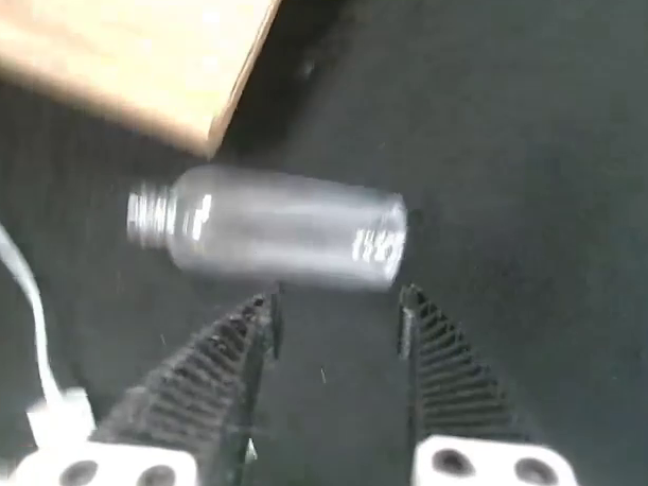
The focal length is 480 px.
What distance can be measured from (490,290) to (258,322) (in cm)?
16.3

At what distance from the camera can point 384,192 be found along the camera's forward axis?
0.235 metres

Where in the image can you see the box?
[130, 51]

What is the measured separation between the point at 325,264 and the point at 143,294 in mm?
83

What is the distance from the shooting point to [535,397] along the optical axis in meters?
0.257

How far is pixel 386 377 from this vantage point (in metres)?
0.241

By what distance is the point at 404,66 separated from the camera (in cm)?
23.4

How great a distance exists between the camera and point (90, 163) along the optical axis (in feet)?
0.676

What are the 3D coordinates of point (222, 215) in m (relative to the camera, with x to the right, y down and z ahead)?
(-0.046, -0.012, 0.218)

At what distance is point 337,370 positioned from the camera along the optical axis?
0.236m

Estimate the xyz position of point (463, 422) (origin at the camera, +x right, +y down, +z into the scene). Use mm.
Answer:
(25, 33, 89)

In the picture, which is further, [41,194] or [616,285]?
[616,285]

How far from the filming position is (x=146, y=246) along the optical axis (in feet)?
0.699

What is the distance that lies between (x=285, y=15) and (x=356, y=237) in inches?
4.24

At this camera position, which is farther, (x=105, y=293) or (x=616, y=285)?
(x=616, y=285)

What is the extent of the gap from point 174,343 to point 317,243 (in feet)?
0.261

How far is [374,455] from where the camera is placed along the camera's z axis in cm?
24.4
